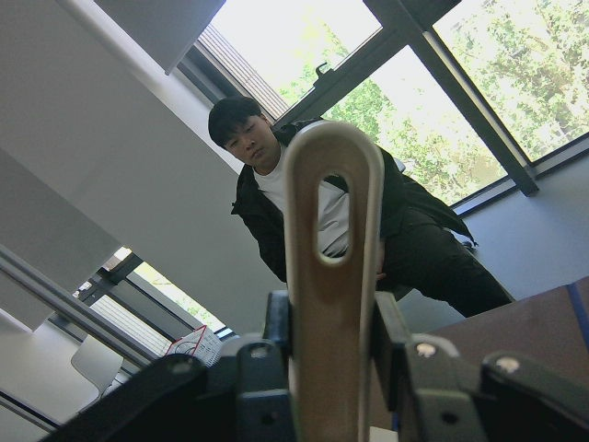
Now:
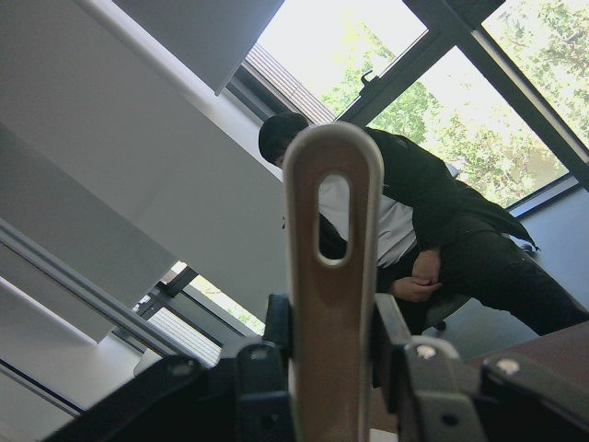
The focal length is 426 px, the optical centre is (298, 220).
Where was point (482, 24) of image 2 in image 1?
[434, 26]
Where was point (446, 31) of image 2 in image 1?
[400, 30]
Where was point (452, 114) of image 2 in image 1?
[405, 117]
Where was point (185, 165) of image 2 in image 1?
[132, 144]
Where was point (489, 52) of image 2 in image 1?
[441, 56]
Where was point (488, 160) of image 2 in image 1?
[436, 164]
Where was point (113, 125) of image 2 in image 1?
[55, 96]
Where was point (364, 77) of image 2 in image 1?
[319, 69]
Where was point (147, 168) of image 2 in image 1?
[91, 144]
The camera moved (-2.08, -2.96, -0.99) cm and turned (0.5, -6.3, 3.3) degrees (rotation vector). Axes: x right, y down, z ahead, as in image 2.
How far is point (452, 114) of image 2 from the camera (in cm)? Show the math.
Match in image 1: (405, 117)
Lens distortion: small
With the camera's turn undone = (405, 117) rotated by (-0.5, 6.3, -3.3) degrees = (450, 110)
Parallax in y = 110 - 114 = -4 px, too small to triangulate
Depth by eye: about 205.3 cm
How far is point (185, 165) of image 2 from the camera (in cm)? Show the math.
Match in image 1: (132, 144)
Lens distortion: small
With the camera's turn undone = (132, 144) rotated by (-0.5, 6.3, -3.3) degrees = (180, 158)
Parallax in y = 158 - 165 = -7 px, too small to triangulate
Depth by eye: about 203.2 cm
